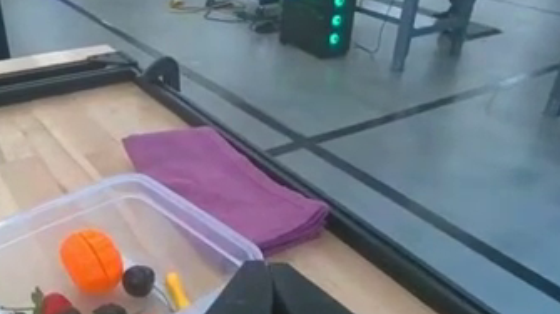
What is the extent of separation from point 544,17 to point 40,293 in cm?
515.2

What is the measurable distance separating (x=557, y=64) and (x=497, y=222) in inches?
84.21

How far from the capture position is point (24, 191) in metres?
0.539

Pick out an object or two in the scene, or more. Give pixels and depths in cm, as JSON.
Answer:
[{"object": "orange ball", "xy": [91, 258], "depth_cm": 39.2}]

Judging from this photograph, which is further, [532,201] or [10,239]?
[532,201]

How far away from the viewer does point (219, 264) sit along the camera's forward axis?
401mm

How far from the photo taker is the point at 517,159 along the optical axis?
262.1 cm

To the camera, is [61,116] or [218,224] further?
[61,116]

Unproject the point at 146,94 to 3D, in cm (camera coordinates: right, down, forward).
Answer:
(-19.7, -9.1, 78.4)

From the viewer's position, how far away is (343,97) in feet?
10.170

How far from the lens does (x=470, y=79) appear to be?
3.496 meters

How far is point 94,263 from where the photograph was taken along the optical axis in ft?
1.282

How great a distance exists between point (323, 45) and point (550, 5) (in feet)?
8.513

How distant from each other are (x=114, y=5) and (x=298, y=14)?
5.621 feet

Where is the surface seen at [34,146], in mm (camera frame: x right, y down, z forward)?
(-295, -14, 623)

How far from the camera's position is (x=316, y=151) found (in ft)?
8.279

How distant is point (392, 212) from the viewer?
213.3cm
